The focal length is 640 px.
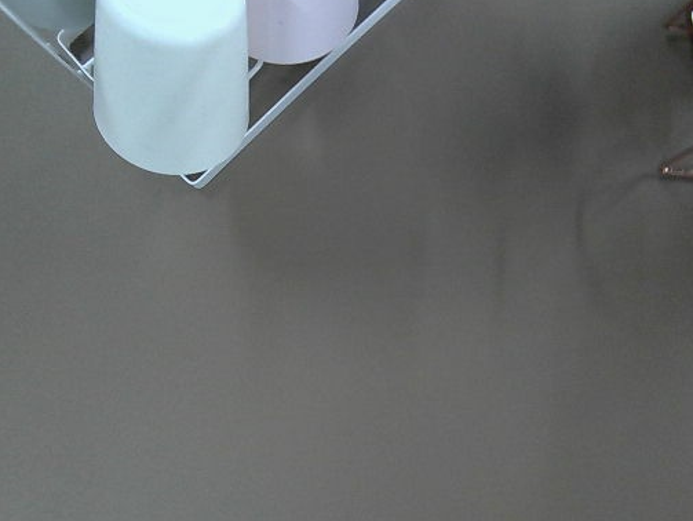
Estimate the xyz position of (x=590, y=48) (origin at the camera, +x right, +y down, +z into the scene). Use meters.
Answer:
(0.148, -0.129, 0.391)

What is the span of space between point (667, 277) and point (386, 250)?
0.545 ft

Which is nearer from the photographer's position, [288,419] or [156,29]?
[156,29]

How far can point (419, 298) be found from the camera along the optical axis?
1.268 ft

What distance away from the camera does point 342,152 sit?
1.286 feet

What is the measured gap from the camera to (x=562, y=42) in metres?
0.39

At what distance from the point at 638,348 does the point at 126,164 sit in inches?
12.93

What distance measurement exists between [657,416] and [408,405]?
0.14 metres

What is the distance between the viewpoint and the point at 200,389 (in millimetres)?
388

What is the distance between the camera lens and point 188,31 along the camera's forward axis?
252 mm

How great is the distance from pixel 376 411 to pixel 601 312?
0.14m

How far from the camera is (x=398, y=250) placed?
388mm

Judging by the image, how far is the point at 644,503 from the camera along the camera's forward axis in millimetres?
377

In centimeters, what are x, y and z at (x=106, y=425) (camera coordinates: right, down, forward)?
(-14.6, 10.0, 38.9)

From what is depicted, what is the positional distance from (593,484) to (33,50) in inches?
17.06

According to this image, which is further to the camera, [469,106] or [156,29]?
[469,106]

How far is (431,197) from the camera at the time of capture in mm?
389

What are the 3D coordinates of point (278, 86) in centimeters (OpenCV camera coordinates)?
(-4.2, -10.8, 39.5)

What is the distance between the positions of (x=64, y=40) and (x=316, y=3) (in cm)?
17.9

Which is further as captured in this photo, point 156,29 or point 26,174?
point 26,174

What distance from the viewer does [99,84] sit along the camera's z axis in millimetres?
282
